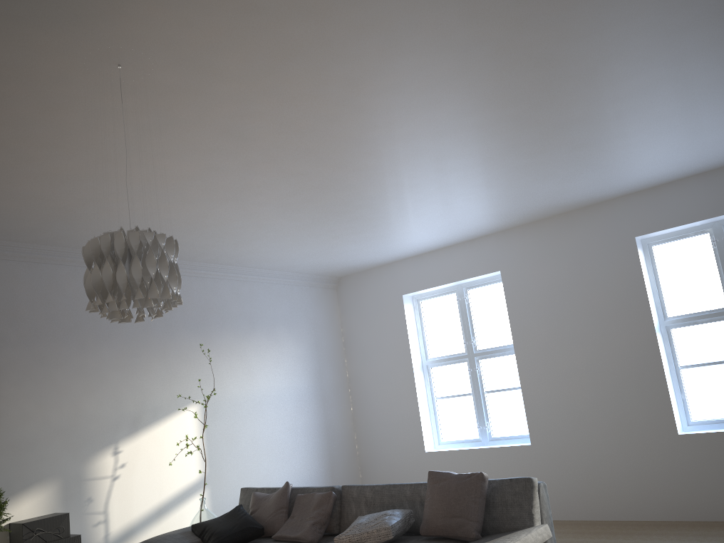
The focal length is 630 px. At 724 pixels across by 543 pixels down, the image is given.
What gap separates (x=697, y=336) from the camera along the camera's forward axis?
17.9ft

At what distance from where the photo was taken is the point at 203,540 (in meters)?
4.36

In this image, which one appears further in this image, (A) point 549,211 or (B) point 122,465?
(A) point 549,211

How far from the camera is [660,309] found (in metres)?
5.59

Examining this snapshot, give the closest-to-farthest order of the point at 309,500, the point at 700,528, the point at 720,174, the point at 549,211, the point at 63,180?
the point at 63,180
the point at 309,500
the point at 700,528
the point at 720,174
the point at 549,211

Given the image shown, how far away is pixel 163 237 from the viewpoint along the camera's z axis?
2.39 metres

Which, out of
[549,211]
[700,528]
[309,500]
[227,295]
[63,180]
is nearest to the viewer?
[63,180]

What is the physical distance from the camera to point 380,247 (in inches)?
250

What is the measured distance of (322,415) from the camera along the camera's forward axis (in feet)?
22.8

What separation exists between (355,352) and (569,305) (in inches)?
102

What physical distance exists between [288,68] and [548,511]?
289 cm

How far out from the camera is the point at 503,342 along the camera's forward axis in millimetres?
6535

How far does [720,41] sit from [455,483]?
277cm

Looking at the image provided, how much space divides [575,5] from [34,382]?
4292 millimetres

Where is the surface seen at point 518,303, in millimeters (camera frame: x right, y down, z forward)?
(1536, 319, 6200)

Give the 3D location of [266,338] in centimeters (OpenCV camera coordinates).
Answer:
(-99, 69, 656)

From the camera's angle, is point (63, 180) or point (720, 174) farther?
point (720, 174)

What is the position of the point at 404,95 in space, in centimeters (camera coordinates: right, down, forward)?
(21, -89, 321)

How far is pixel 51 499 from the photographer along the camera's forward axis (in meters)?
4.53

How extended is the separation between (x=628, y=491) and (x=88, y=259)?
16.2 feet

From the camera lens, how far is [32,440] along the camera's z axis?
4.52 m

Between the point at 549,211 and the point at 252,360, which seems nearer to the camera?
the point at 549,211

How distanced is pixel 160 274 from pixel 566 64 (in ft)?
7.10
